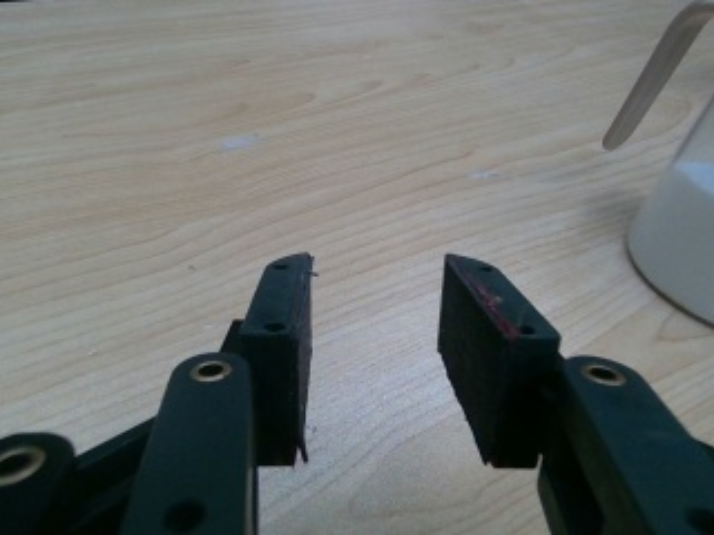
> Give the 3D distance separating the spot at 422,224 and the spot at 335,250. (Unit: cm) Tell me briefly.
4.3 centimeters
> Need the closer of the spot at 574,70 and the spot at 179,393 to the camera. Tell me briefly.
It's the spot at 179,393.
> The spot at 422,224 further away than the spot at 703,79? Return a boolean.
false
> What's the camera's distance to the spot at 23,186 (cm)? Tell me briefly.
Depth: 20.7 centimeters.
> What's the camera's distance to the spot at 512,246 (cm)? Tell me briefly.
20.9 centimeters or so.
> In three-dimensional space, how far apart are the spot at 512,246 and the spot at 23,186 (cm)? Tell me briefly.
I'd say 21.6 centimeters.
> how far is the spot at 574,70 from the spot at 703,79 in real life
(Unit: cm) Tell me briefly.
9.7 centimeters or so.
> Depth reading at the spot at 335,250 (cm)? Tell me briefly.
The camera is 19.7 centimeters from the spot at 335,250.
